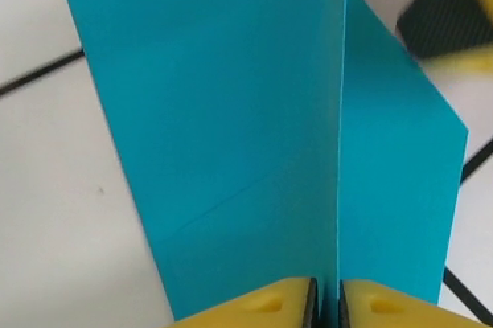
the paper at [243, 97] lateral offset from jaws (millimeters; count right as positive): -24
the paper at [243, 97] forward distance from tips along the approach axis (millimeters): 70
